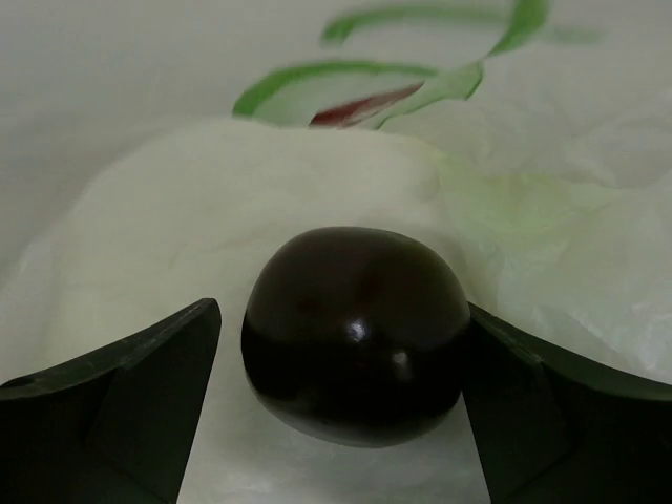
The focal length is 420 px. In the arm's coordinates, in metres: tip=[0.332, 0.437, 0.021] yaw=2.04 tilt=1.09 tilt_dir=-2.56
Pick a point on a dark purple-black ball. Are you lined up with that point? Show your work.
Dark purple-black ball: at (355, 326)
Where the gripper would land if lowered straight down: (332, 308)
Gap right in the image ~ 0.015 m
Gap up in the image ~ -0.008 m
Image right, in the arm's axes = (cos(yaw), sin(yaw)) = (cos(2.04), sin(2.04)) = (-0.452, 0.892)
Image up, in the arm's axes = (-sin(yaw), cos(yaw)) = (-0.892, -0.452)
Move = gap right * image right + gap up * image up = 0.015 * (-0.452, 0.892) + (-0.008) * (-0.892, -0.452) = (0.000, 0.017) m
Goal = tip + move = (0.332, 0.437) + (0.000, 0.017) = (0.332, 0.454) m
Distance to move = sqrt(0.000**2 + 0.017**2) = 0.017 m
Lined up (within 0.02 m)? 0.017 < 0.02, so yes
